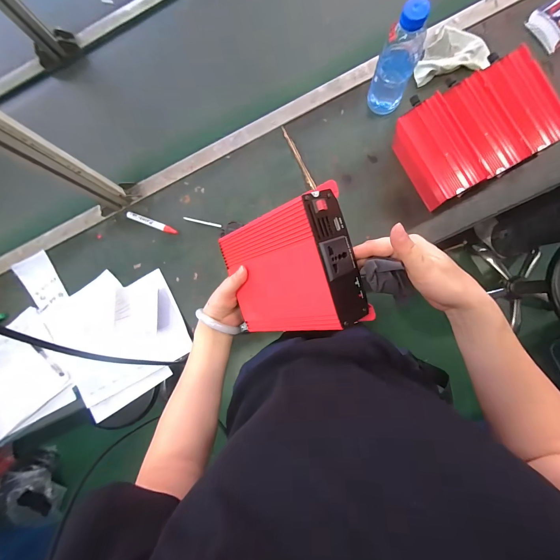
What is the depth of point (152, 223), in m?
0.662
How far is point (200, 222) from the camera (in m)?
0.645
